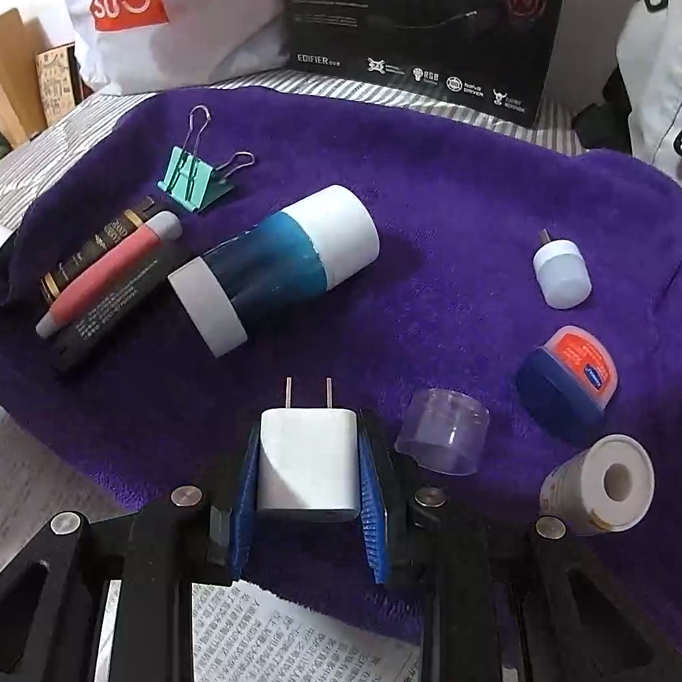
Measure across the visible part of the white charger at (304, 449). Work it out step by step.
Physical span ≈ 2.5 cm
Edges: (260, 449), (357, 449)
Span in the image = 357 - 260 = 97 px
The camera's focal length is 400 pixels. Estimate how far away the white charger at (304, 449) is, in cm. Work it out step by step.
Depth = focal length * physical span / span in the image = 400 * 2.5 / 97 = 10.3 cm
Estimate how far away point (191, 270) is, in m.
0.132
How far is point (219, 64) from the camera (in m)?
0.288
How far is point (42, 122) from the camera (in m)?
0.634
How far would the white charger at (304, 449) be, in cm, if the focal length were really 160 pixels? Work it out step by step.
Depth = focal length * physical span / span in the image = 160 * 2.5 / 97 = 4.1 cm
